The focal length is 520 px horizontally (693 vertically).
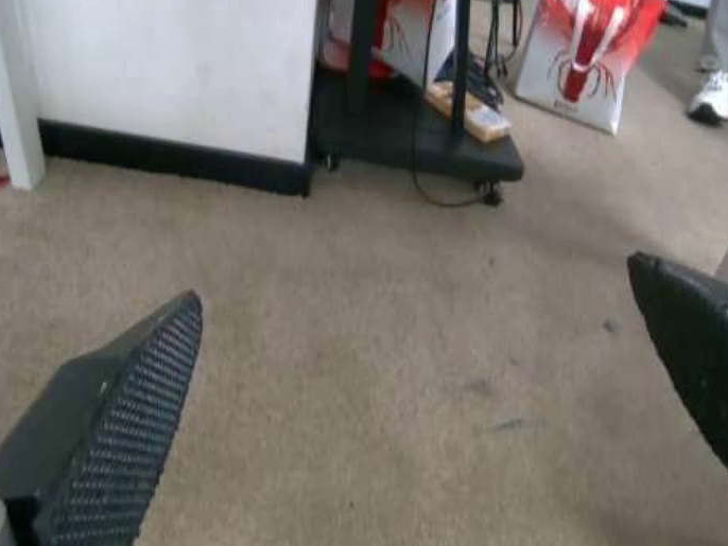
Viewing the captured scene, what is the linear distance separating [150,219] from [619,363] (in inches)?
29.48

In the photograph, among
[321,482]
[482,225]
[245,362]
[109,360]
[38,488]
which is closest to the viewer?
[38,488]

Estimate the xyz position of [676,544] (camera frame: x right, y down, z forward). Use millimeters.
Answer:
(365, 237, 597)

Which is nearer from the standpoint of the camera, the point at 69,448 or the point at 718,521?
the point at 69,448

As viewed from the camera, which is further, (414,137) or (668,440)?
(414,137)

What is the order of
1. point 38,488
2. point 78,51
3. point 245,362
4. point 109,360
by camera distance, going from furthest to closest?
point 78,51 → point 245,362 → point 109,360 → point 38,488

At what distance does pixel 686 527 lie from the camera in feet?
2.02

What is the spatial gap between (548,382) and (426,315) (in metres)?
0.19

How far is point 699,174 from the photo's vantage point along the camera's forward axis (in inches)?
53.21

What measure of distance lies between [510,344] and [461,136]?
388 mm

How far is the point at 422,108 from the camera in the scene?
1.08m

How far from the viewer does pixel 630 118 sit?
1.54 meters

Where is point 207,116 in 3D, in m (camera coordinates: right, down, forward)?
(-0.261, -0.197, 0.855)

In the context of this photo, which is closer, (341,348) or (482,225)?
(341,348)

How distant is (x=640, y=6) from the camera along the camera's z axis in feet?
4.13

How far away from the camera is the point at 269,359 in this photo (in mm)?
666

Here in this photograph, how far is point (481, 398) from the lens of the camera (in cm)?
68.8

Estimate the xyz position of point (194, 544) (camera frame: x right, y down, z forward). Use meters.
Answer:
(-0.162, 0.196, 0.499)

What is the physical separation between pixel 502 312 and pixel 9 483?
792 millimetres

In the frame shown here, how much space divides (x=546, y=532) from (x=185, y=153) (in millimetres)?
697

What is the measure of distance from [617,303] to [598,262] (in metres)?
0.09

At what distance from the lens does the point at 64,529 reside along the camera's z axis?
70 mm

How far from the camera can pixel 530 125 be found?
4.407 ft
